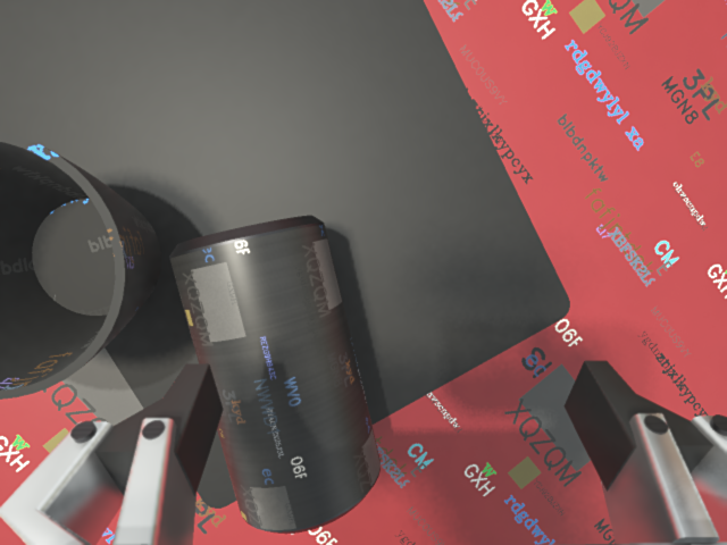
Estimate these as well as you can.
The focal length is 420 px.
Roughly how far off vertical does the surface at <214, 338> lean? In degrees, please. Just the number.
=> 59
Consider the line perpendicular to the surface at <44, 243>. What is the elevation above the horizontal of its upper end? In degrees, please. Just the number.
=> 90
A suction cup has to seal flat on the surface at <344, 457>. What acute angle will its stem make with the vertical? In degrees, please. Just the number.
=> 37
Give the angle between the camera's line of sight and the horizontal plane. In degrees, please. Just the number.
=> 84
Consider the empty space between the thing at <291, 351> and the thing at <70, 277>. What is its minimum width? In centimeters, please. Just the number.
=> 1.0
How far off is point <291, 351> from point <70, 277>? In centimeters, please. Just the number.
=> 13.3
